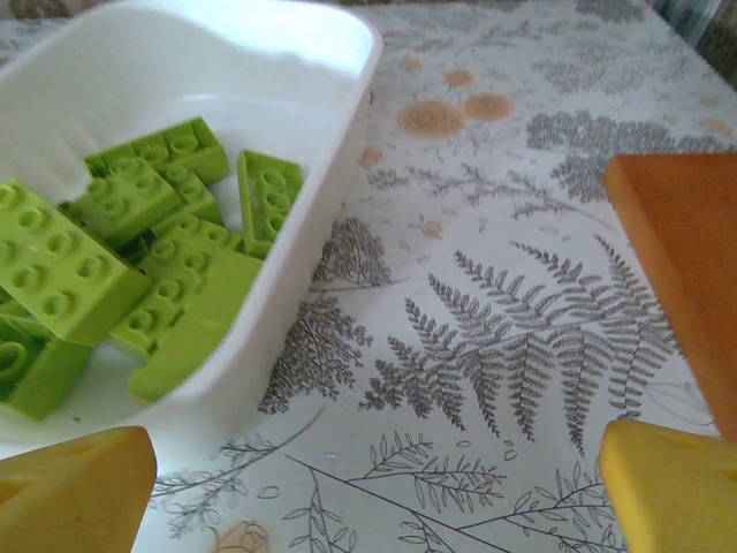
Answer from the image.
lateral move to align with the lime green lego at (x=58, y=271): 111mm to the left.
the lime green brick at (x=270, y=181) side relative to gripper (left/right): Left.
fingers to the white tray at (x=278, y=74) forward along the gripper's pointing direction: 227mm.
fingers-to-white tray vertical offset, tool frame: 68mm up.
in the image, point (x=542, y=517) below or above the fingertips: Below.
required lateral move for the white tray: Left.
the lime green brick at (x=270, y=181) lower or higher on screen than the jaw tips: Higher.
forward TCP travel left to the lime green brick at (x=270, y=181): 154mm.
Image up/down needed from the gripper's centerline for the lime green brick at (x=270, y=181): Up.
